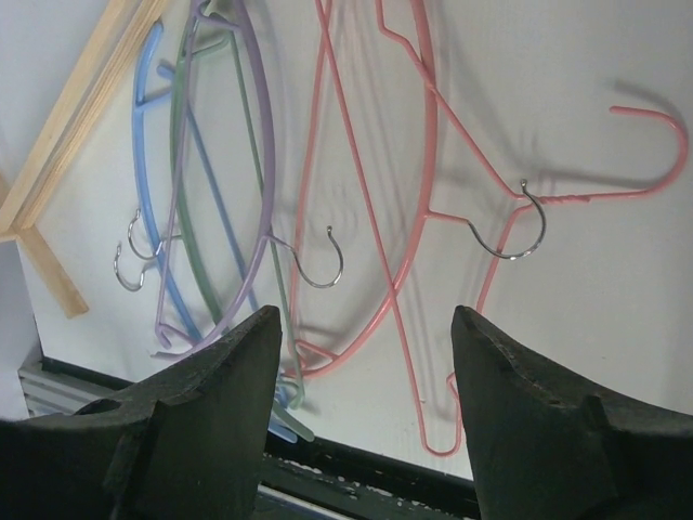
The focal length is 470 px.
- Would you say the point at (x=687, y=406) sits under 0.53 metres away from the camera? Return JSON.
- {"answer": true}
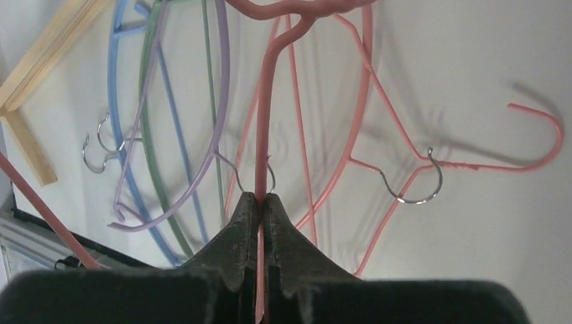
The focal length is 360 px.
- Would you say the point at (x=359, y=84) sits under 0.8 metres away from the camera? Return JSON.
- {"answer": true}
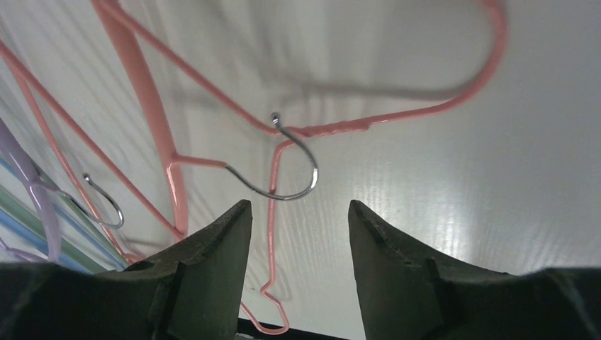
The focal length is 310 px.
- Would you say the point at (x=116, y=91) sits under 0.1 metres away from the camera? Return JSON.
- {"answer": false}
